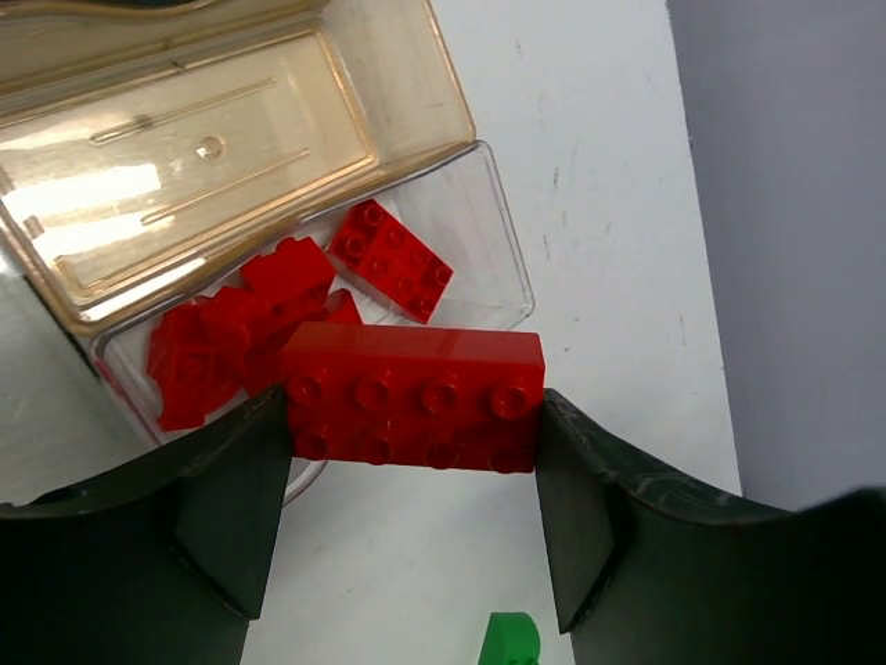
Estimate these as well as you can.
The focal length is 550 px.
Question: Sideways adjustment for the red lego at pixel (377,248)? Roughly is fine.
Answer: left: 0.02 m

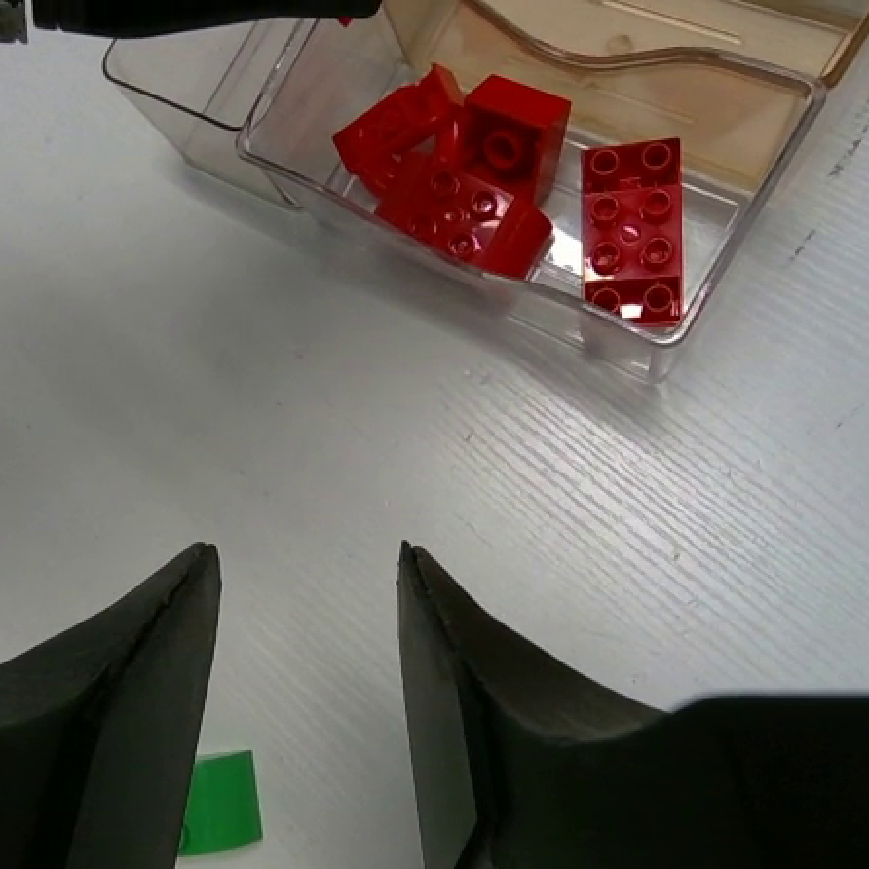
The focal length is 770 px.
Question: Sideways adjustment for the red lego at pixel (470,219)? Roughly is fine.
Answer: right: 0.05 m

